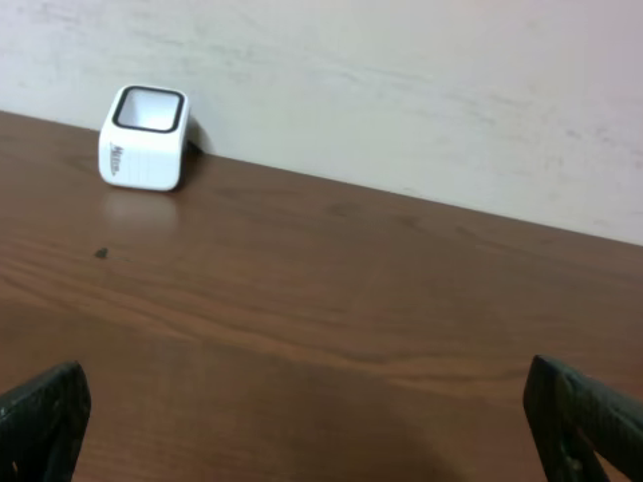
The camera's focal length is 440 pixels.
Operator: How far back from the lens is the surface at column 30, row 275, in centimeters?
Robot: 33.4 centimeters
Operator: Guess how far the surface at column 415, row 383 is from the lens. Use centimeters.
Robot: 31.7 centimeters
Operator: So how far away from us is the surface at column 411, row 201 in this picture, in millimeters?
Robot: 590 millimeters
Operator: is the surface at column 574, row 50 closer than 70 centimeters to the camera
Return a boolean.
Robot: true
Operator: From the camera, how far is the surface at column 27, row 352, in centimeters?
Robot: 27.4 centimeters
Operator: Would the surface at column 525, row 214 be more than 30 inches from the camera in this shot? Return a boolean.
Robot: false
